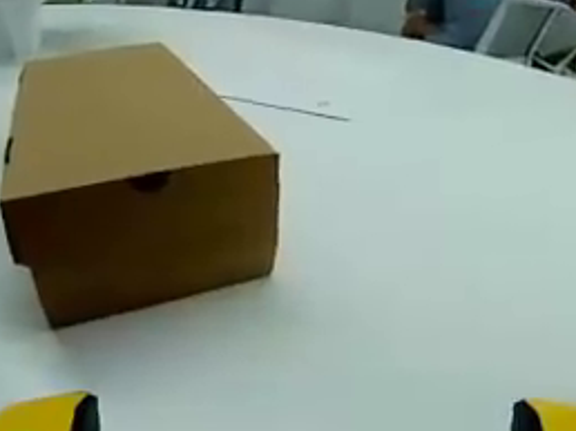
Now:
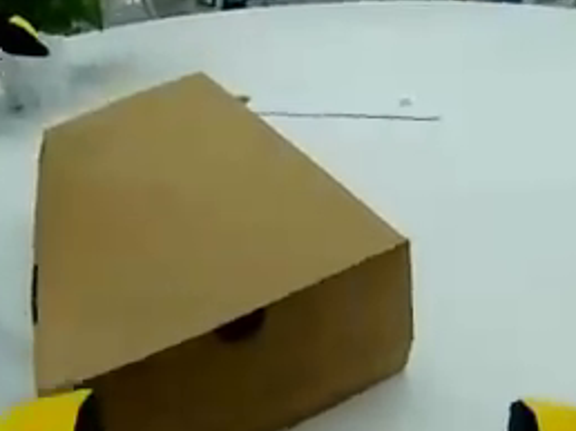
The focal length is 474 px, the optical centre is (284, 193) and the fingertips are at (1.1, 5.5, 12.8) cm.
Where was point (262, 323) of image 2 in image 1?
[166, 183]
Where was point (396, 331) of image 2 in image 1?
[265, 231]
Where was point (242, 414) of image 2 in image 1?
[135, 270]
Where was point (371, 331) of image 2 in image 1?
[247, 222]
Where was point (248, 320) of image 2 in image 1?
[155, 178]
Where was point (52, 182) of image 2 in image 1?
[31, 92]
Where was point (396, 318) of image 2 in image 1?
[265, 218]
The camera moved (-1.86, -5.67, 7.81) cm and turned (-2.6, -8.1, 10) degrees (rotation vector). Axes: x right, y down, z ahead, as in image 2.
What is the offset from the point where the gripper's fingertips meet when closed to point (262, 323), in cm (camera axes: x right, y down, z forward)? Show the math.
Same point in image 1: (166, 183)
Lens distortion: small
Without the rotation = (166, 183) rotated by (2.6, 8.1, -10) degrees = (233, 176)
Shift in y = 176 - 323 = -147 px
Pixels from centre = 176 - 193 = -17 px
Depth = (focal length * move down - pixels from centre * move ahead) / shift = (474 * (-5.67) - (-17) * 7.81) / (-147) = (-2687.58 - (-132.77)) / (-147) = -2554.81 / (-147) = 17.4 cm
Right of the camera = (x - centre x) * depth / focal length = (262 - 284) * 17.4 / 474 = -0.8 cm
Down from the camera = (y - centre y) * depth / focal length = (323 - 193) * 17.4 / 474 = 4.8 cm
From the fingertips = (right, down, depth) - fingertips = (-0.8, 4.8, 17.4) - (1.1, 5.5, 12.8) = (-1.9, -0.7, 4.6) cm
Would the fingertips close on that exact spot? no
